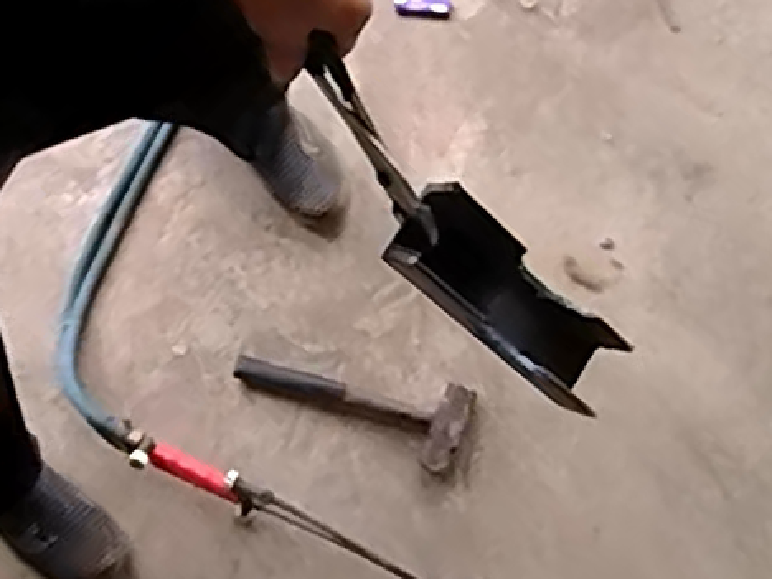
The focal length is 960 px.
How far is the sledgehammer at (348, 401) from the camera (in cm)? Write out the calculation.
Edges: (241, 355), (459, 460)
Physical size parallel to the image plane: about 31.6 cm
Size in the image = sqrt((459 - 241)^2 + (460 - 355)^2) = 242 px
Depth = focal length * physical size / size in the image = 960 * 31.6 / 242 = 125.4 cm
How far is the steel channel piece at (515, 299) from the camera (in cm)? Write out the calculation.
Edges: (388, 243), (594, 417)
Physical size parallel to the image plane: about 18.9 cm
Size in the image = sqrt((594 - 388)^2 + (417 - 243)^2) = 270 px
Depth = focal length * physical size / size in the image = 960 * 18.9 / 270 = 67.2 cm
